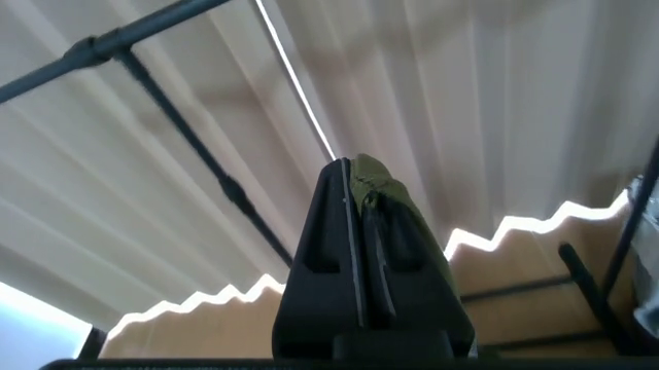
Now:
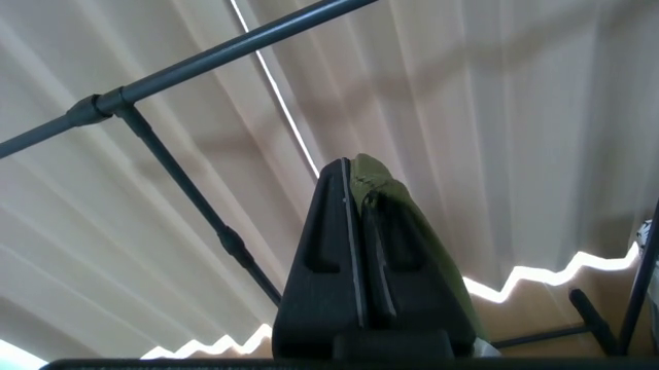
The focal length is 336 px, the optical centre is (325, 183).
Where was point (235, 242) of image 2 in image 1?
[236, 190]
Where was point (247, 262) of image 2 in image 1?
[249, 211]
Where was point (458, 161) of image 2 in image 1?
[457, 115]
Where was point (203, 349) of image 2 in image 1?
[208, 300]
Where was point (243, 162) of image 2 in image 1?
[243, 115]
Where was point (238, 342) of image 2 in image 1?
[241, 291]
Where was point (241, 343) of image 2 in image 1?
[244, 292]
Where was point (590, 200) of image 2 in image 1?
[583, 156]
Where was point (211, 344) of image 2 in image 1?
[215, 294]
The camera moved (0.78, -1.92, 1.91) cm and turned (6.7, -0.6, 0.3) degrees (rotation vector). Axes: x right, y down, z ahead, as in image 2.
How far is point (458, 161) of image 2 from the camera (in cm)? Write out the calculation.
Same point in image 1: (457, 115)
Lens distortion: small
Without the rotation = (457, 115) rotated by (-6.7, 0.6, -0.3) degrees = (459, 154)
Parallax in y = 154 - 161 = -7 px, too small to triangulate
Depth by eye ≈ 83.5 cm
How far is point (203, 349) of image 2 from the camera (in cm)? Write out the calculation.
Same point in image 1: (208, 300)
Lens distortion: small
Without the rotation = (208, 300) rotated by (-6.7, 0.6, -0.3) degrees = (207, 346)
Parallax in x = 207 - 203 = 4 px, too small to triangulate
Depth by eye ≈ 140.9 cm
